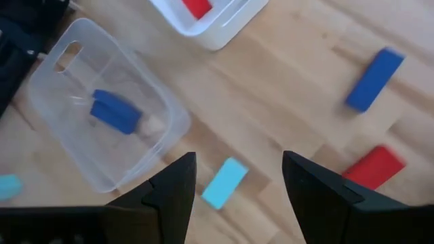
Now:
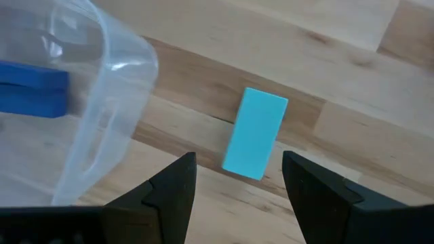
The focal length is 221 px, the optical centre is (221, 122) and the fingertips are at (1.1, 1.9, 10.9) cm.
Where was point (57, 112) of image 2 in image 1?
[127, 130]
